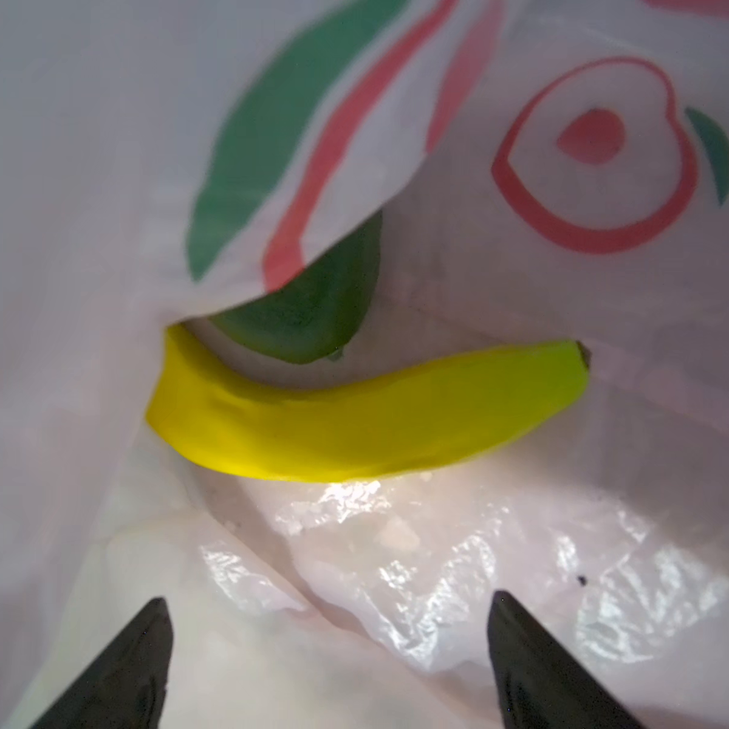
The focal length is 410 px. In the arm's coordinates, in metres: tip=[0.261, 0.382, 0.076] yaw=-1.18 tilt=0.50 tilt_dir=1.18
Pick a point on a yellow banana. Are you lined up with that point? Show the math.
Yellow banana: pixel (361, 417)
Where the gripper would land: (378, 502)
Gap right in the picture ≈ -0.003 m
Gap up in the picture ≈ 0.032 m
Picture right, in the arm's axes = (cos(yaw), sin(yaw)) = (cos(-1.18), sin(-1.18)) = (0.381, -0.925)
Picture up, in the arm's axes = (-sin(yaw), cos(yaw)) = (0.925, 0.381)
Move = gap right × picture right + gap up × picture up = -0.003 × (0.381, -0.925) + 0.032 × (0.925, 0.381) = (0.028, 0.015) m
Target = tip + move = (0.261, 0.382) + (0.028, 0.015) = (0.289, 0.397) m
Distance to move = √(0.028² + 0.015²) = 0.032 m
Lined up (within 0.02 m)? 0.032 ≥ 0.02, so no
